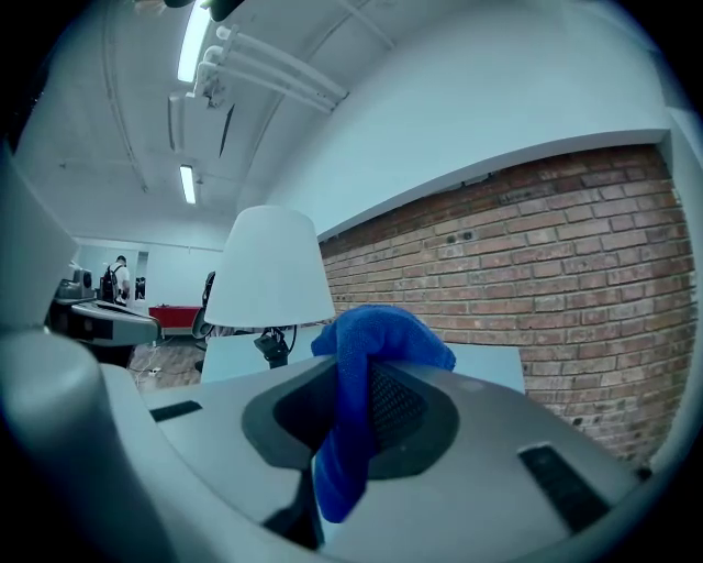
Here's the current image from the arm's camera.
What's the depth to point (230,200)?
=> 311.7 cm
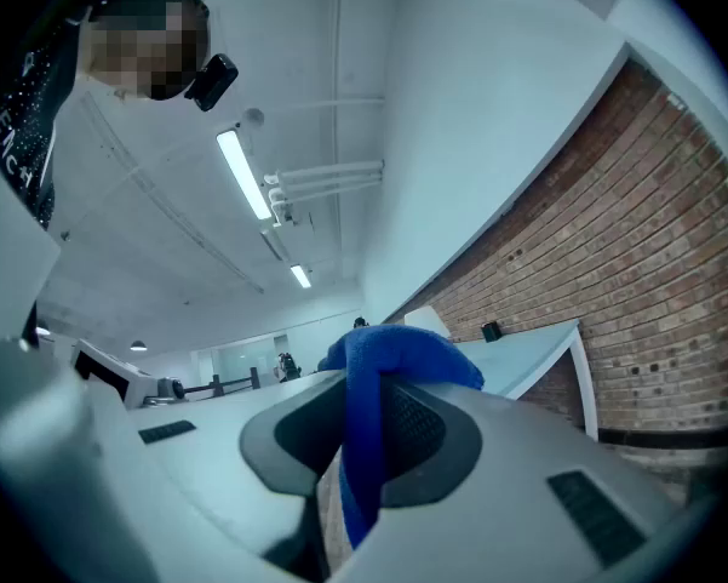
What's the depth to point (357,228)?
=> 339.3 cm
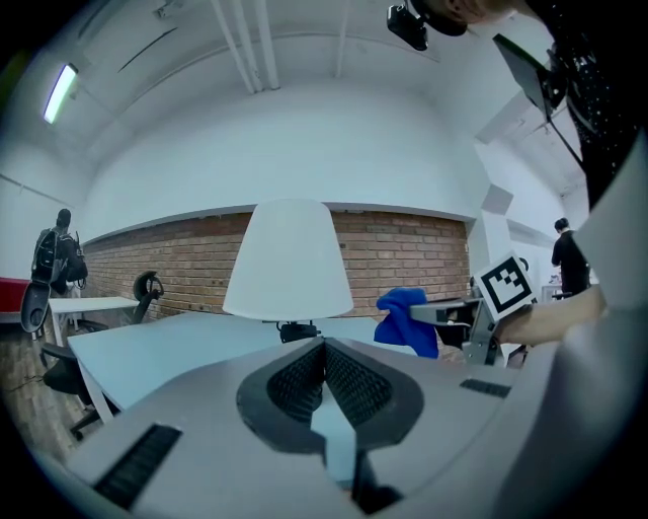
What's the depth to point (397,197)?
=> 86.5 cm
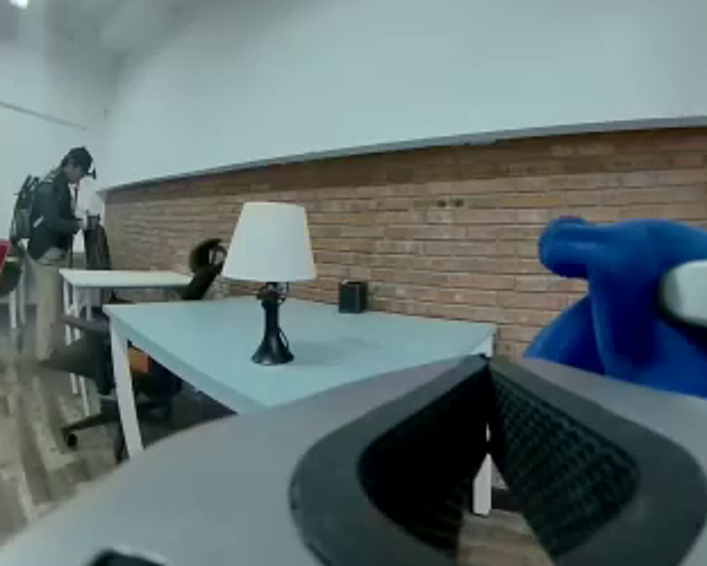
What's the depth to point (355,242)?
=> 155.9 cm
